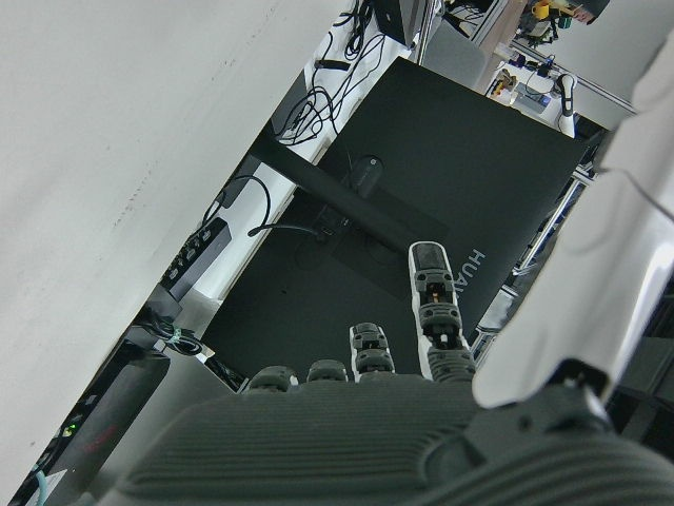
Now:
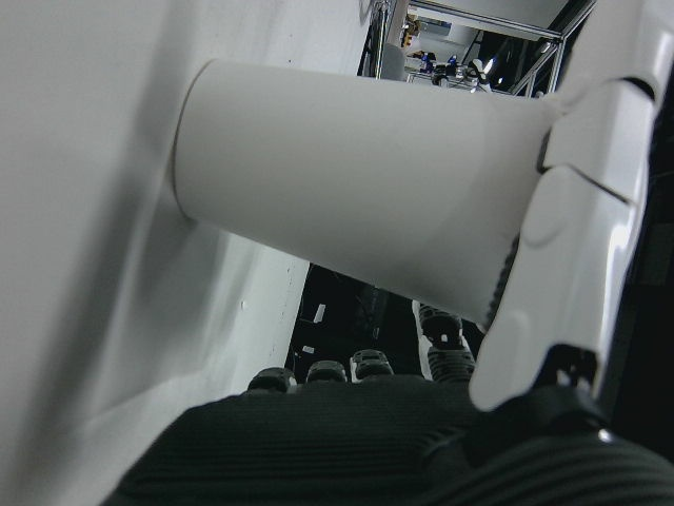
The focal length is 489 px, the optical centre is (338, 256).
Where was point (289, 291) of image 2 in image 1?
[268, 18]
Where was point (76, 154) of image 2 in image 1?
out of view
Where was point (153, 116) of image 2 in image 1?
out of view
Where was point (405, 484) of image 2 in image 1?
on the gripper
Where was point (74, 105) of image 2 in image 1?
out of view
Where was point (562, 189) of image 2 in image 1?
moved
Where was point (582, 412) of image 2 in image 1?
on the gripper
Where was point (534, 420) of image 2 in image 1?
on the gripper
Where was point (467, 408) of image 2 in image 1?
on the gripper
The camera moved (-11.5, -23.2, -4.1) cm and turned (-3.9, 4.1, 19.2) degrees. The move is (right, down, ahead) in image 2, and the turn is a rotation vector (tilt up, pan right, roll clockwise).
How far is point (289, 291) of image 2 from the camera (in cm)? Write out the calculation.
In image 1: (268, 18)
Lens distortion: small
Without the rotation = (268, 18) rotated by (3.9, -4.1, -19.2) degrees = (145, 16)
Shift in y = 16 − 291 = -275 px
Pixels from centre = 16 − 256 = -240 px
Depth = (focal length × move down − pixels from centre × move ahead) / shift = (489 × (-23.2) − (-240) × (-4.1)) / (-275) = (-11344.8 − 984) / (-275) = -12328.8 / (-275) = 44.8 cm
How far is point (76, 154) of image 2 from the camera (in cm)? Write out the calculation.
In image 1: out of view, so can't triangulate
Depth ≈ 10.0 cm
